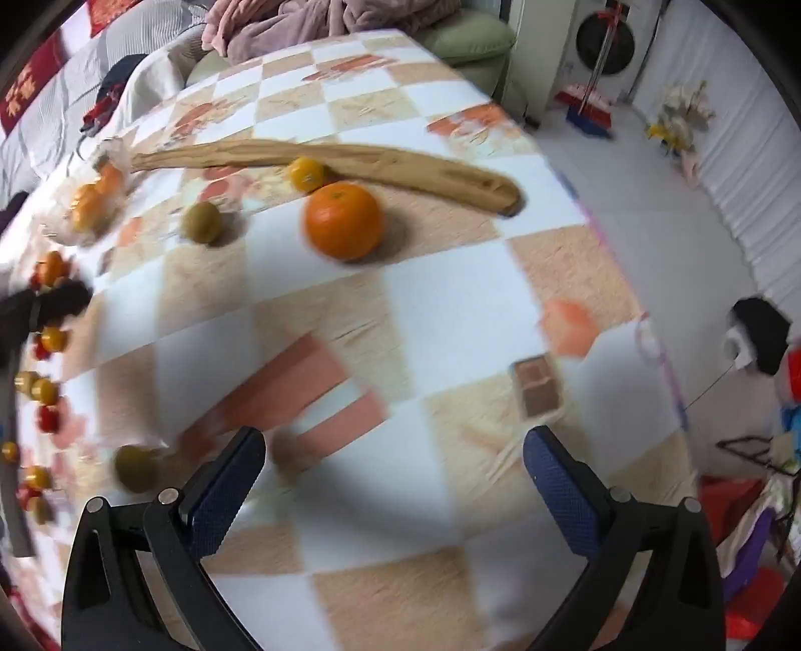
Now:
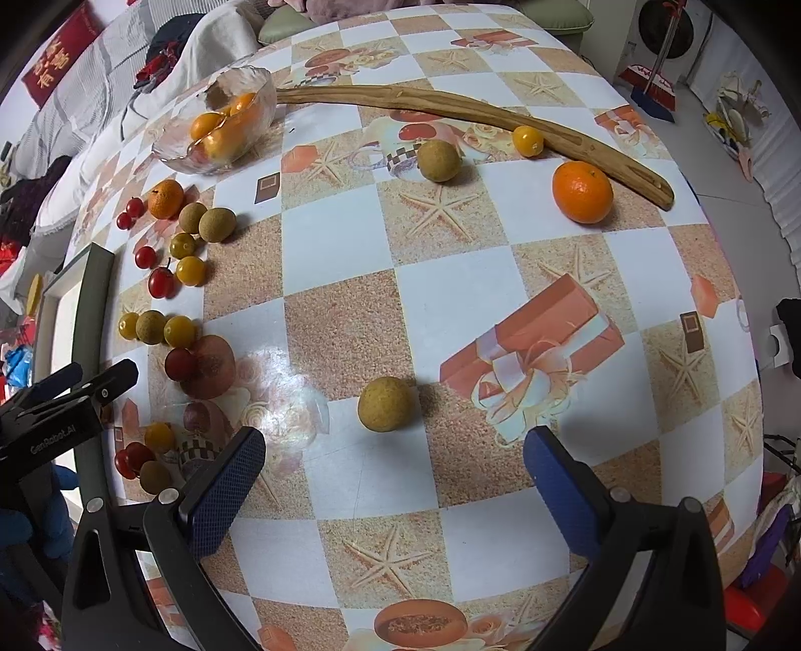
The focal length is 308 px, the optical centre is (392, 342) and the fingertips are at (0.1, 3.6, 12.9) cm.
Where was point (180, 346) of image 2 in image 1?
[47, 404]
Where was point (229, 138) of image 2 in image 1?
[87, 214]
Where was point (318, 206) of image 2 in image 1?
[125, 281]
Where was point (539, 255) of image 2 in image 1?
[282, 312]
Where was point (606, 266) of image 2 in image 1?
[372, 313]
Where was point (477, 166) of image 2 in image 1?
[249, 218]
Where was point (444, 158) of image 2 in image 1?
[195, 222]
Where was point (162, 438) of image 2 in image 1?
[41, 480]
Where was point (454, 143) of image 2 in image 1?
[238, 197]
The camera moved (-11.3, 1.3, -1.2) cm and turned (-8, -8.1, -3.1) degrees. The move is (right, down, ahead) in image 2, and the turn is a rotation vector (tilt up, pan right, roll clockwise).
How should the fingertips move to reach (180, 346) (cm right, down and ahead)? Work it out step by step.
Same point in image 1: (47, 404)
Lens distortion: too large to triangulate
Estimated depth ≈ 16.6 cm
Right of the camera ≈ -13.8 cm
Down from the camera ≈ 0.3 cm
Offset = (right, down, depth) − fingertips = (-13.8, 0.3, 16.6) − (0.1, 3.6, 12.9) = (-13.9, -3.3, 3.7) cm
Would closing now pinch that exact spot? no
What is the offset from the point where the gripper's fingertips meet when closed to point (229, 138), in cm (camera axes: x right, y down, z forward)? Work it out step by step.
Same point in image 1: (87, 214)
Lens distortion: too large to triangulate
Estimated depth ≈ 17.2 cm
Right of the camera ≈ -12.4 cm
Down from the camera ≈ -15.5 cm
Offset = (right, down, depth) − fingertips = (-12.4, -15.5, 17.2) − (0.1, 3.6, 12.9) = (-12.5, -19.1, 4.3) cm
Would closing now pinch that exact spot? no
